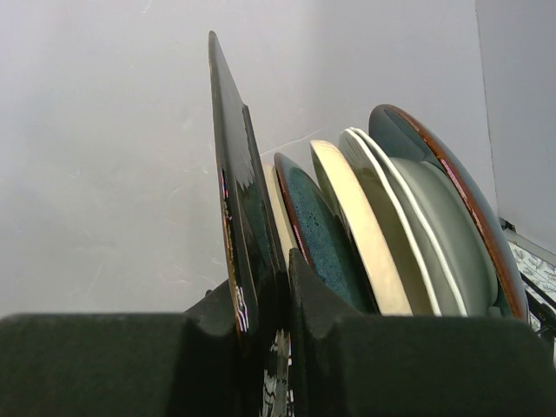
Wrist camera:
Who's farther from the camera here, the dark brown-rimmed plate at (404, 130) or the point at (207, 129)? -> The point at (207, 129), by depth.
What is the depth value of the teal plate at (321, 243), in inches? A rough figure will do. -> Its depth is about 7 in.
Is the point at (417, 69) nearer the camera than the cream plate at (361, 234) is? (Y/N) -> N
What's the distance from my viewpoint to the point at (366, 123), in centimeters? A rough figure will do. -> 50 cm from the camera.
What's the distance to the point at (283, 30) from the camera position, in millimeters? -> Close to 421 mm.
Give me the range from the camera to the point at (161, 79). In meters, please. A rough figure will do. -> Estimated at 0.41 m.
